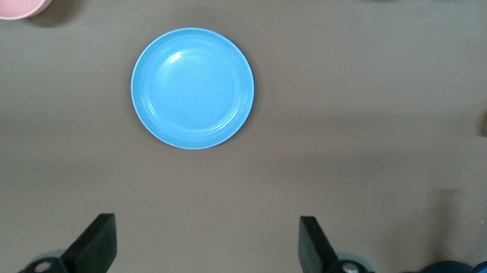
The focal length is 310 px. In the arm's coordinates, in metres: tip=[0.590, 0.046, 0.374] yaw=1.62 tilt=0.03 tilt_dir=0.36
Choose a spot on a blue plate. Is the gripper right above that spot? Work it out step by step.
Blue plate: at (193, 88)
Spot straight below the gripper: (220, 113)
Error right in the picture ≈ -0.046 m
Error up in the picture ≈ 0.044 m
Picture right, in the arm's axes = (cos(yaw), sin(yaw)) = (cos(1.62), sin(1.62)) = (-0.049, 0.999)
Picture up, in the arm's axes = (-sin(yaw), cos(yaw)) = (-0.999, -0.049)
Move = error right · picture right + error up · picture up = -0.046 · (-0.049, 0.999) + 0.044 · (-0.999, -0.049) = (-0.042, -0.048) m
Target = tip + move = (0.590, 0.046) + (-0.042, -0.048) = (0.548, -0.002) m
Length of the move = √((-0.042)² + (-0.048)²) = 0.064 m
Lined up (within 0.02 m)? 0.064 ≥ 0.02, so no
